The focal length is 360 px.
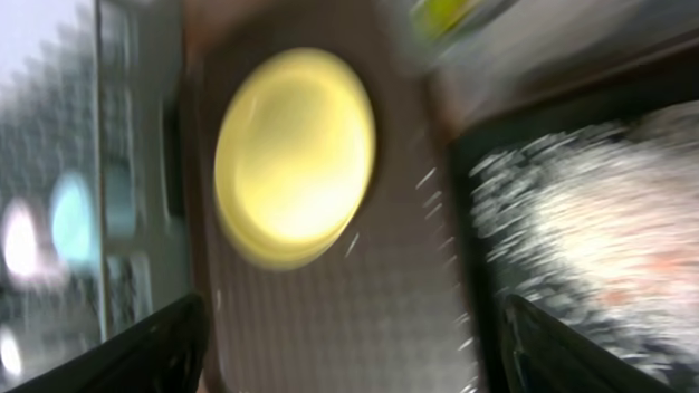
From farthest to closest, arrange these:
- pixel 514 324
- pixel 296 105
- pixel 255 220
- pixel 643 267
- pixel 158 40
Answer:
pixel 158 40 > pixel 255 220 > pixel 296 105 > pixel 643 267 > pixel 514 324

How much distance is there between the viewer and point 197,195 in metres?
0.417

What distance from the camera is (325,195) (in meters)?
0.322

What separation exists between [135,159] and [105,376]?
393 mm

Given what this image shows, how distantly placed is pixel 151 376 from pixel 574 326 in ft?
0.767

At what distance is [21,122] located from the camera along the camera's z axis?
582 mm

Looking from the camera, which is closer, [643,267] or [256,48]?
[643,267]

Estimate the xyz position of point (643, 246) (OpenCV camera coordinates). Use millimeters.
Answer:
(166, 28, 202)

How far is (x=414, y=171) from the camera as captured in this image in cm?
27.8

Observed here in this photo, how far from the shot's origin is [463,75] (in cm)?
25.9

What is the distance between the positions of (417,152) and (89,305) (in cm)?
46.2

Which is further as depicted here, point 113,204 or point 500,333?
point 113,204

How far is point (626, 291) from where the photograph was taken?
20.5cm

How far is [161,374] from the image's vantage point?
0.073 m

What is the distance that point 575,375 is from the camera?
0.061 meters

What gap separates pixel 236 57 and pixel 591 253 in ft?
1.226

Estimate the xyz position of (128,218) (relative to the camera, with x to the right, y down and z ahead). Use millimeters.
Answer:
(-228, 22, 372)

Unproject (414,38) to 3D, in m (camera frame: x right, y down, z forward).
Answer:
(0.052, -0.125, 0.285)

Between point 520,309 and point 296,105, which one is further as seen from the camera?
point 296,105

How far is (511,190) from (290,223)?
19.4cm

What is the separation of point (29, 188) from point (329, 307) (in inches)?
21.60

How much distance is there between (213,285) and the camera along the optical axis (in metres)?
0.394

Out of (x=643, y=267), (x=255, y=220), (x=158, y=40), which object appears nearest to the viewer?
(x=643, y=267)
